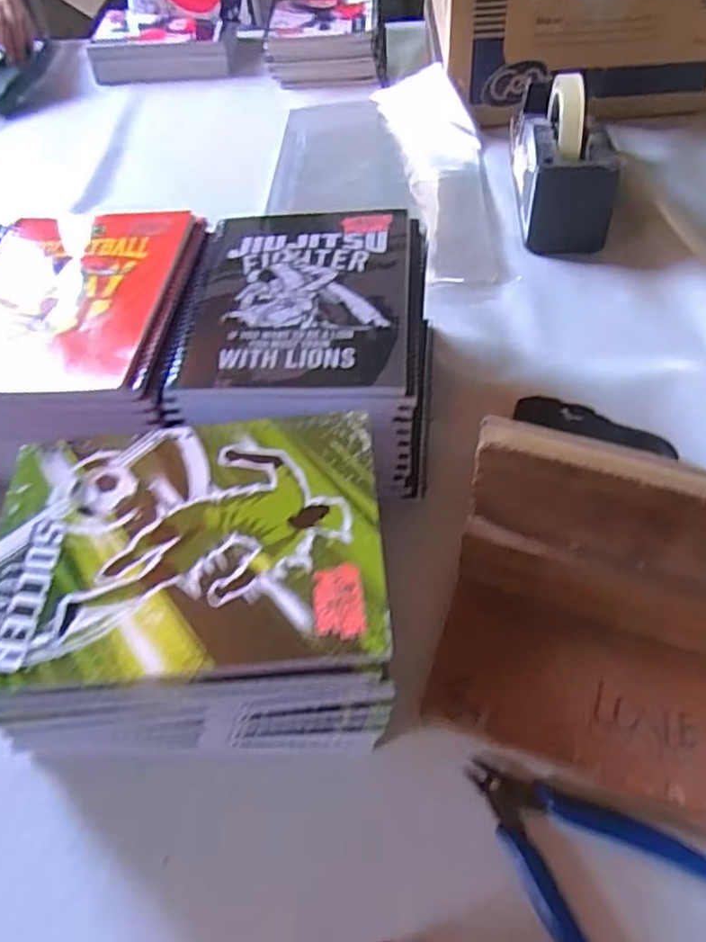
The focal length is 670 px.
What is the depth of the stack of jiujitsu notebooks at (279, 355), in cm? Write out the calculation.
Edges: (388, 210), (390, 497)
True size: about 21.8 cm
Size in pixels = sqrt((390 - 388)^2 + (497 - 210)^2) = 287 px
Depth = focal length * true size / size in pixels = 670 * 21.8 / 287 = 50.9 cm
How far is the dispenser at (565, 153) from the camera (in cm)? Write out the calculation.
Edges: (553, 75), (582, 256)
True size: about 18.6 cm
Size in pixels = sqrt((582 - 553)^2 + (256 - 75)^2) = 183 px
Depth = focal length * true size / size in pixels = 670 * 18.6 / 183 = 68.1 cm
